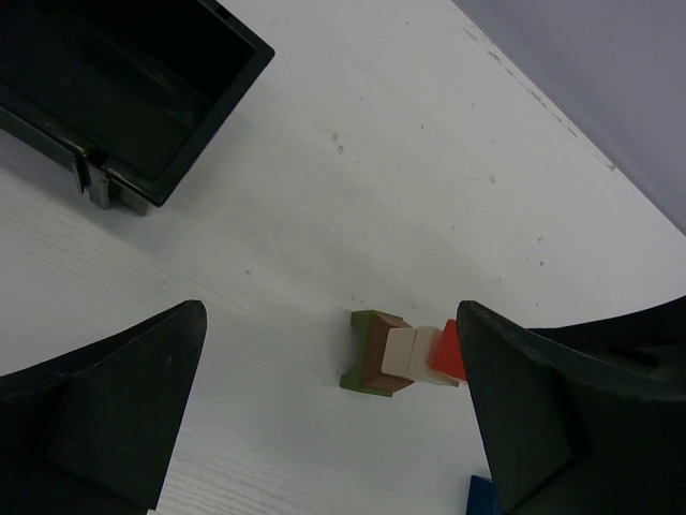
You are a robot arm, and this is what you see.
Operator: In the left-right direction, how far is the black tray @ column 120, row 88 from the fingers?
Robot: Just about 14.2 centimetres left.
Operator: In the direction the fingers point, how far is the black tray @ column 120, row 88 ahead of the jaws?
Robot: Around 18.7 centimetres forward.
